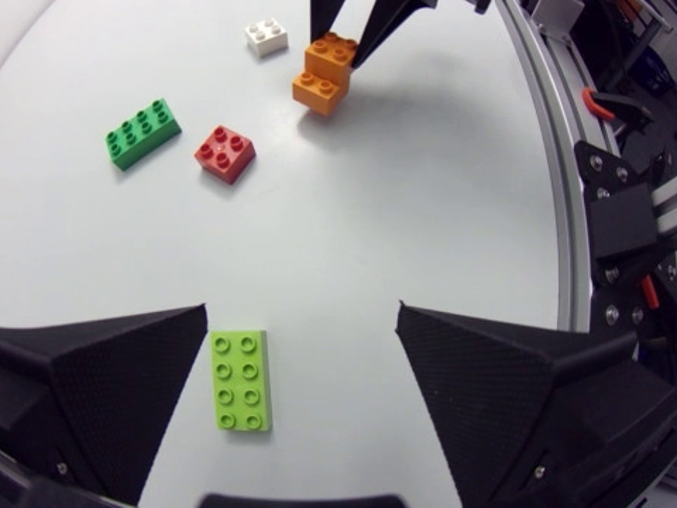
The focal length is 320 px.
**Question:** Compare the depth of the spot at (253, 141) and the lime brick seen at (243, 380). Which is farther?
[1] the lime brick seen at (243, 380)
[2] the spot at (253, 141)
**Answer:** [2] the spot at (253, 141)

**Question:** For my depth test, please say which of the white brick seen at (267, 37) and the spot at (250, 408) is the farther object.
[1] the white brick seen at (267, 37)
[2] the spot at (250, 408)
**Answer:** [1] the white brick seen at (267, 37)

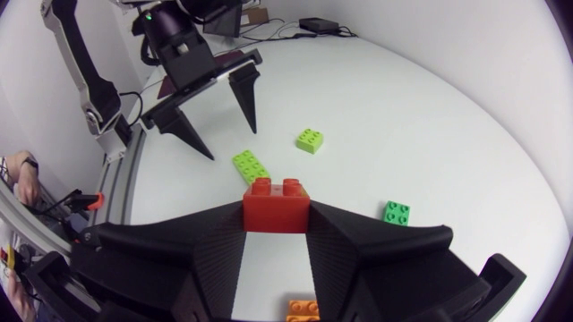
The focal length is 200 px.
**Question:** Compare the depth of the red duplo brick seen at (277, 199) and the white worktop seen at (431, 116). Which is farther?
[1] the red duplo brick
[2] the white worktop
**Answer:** [2] the white worktop

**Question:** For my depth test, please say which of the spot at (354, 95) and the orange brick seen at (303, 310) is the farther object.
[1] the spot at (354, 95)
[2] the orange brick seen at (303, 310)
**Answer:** [1] the spot at (354, 95)

